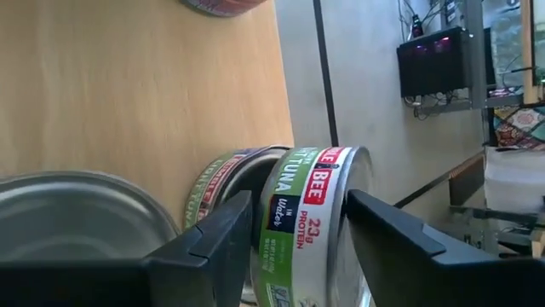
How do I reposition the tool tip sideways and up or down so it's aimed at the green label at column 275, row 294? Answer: Left by 12 mm, down by 26 mm
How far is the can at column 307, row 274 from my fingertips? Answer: ~27 mm
